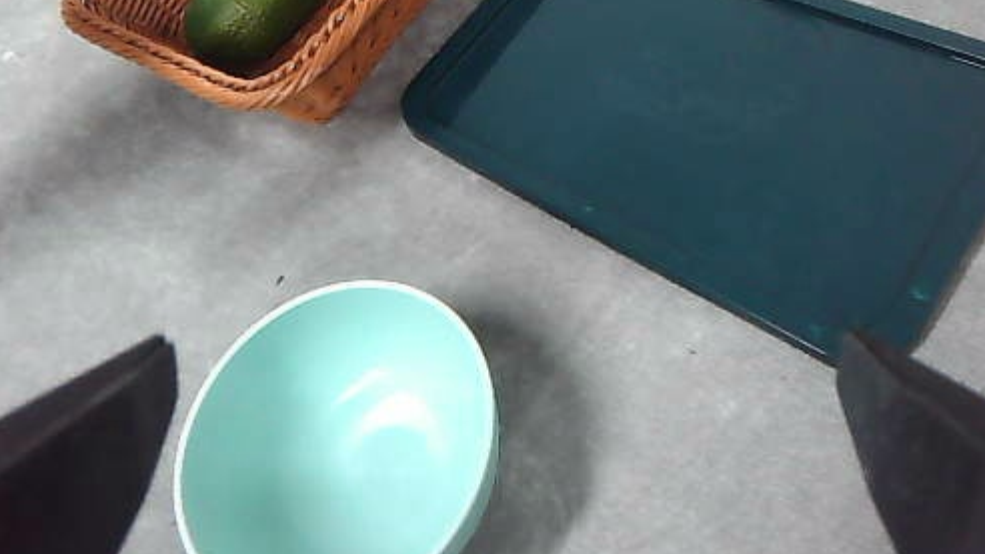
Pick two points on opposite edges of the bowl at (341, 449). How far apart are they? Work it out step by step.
Real size ≈ 11.7 cm
Edges: (177, 453), (497, 453)
Apparent size = 497 - 177 = 320 px
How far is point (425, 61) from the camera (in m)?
0.494
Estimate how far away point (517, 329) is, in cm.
38.7
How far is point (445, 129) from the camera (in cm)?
45.6
